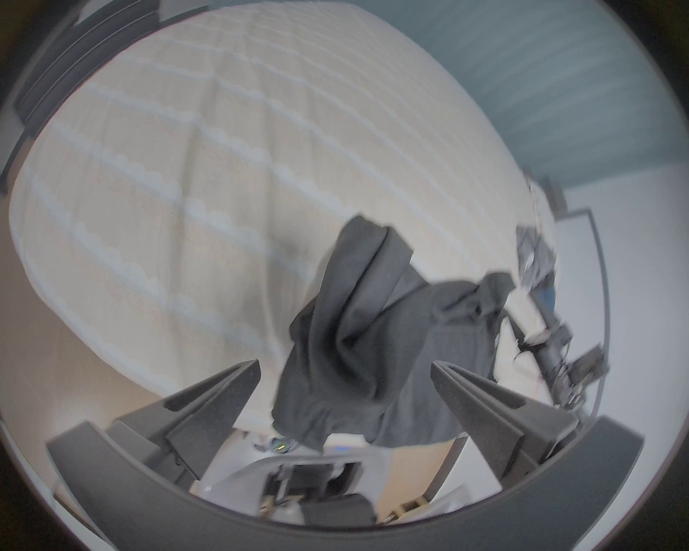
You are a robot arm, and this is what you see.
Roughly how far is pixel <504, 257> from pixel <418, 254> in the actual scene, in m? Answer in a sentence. The 3D distance between pixel <504, 257> and pixel <418, 254> comes to 0.379 m.
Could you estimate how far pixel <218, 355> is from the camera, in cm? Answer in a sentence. From where the picture was taken, pixel <218, 355> is about 12.9 cm away.
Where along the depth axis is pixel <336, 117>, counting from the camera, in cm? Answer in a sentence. From where the picture was taken, pixel <336, 117> is about 19.8 cm away.
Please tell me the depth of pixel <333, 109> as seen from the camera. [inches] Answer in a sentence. Pixel <333, 109> sits 7.8 in from the camera.
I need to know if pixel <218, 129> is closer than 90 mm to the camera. No.
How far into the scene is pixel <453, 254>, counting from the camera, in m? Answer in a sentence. The z-distance from the camera to pixel <453, 254> is 0.278 m.
